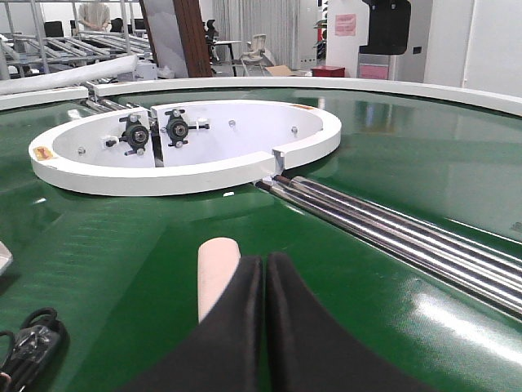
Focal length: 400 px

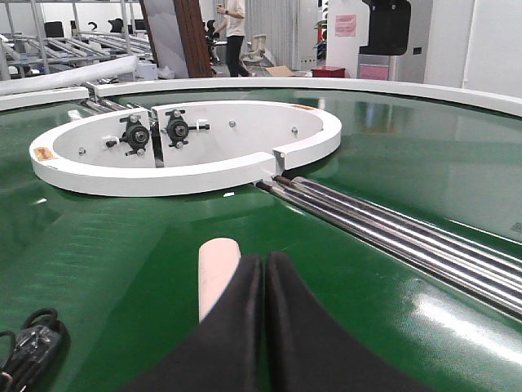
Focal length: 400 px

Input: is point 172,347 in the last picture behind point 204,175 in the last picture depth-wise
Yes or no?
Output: No.
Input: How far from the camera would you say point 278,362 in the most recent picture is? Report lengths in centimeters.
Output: 8.5 centimeters.
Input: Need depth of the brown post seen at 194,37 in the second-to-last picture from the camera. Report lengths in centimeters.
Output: 202.6 centimeters.
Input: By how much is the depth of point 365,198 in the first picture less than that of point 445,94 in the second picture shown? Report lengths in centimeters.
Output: 67.6 centimeters.
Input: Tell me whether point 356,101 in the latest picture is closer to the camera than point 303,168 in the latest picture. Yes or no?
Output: No.
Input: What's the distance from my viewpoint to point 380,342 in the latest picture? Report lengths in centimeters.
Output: 34.0 centimeters.
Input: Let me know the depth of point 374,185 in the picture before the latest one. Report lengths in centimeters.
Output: 65.9 centimeters.
